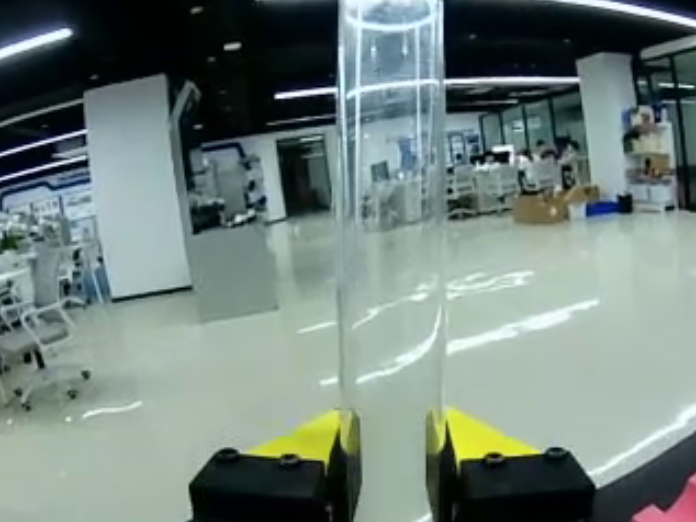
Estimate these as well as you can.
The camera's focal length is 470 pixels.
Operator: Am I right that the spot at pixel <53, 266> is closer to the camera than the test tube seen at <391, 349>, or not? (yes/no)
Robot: No
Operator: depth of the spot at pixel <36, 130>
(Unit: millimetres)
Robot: ~5344 millimetres
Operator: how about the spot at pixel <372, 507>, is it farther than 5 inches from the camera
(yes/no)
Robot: No
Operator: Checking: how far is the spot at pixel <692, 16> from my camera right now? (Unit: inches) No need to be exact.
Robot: ~151 inches
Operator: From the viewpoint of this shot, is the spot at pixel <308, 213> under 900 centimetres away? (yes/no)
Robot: Yes
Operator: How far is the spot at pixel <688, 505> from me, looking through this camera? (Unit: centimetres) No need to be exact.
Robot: ~22 centimetres
